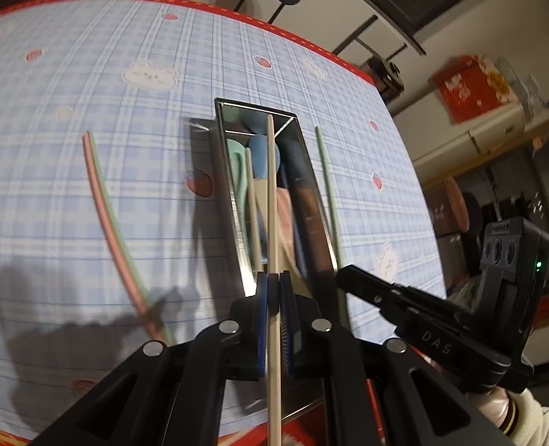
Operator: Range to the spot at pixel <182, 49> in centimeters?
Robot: 24.7
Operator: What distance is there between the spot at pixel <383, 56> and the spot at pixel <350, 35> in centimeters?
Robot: 31.9
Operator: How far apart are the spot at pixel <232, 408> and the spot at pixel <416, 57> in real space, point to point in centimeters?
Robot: 197.0
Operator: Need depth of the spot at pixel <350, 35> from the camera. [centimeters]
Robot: 104.5
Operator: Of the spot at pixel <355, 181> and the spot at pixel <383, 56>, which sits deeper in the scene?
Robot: spot at pixel <383, 56>
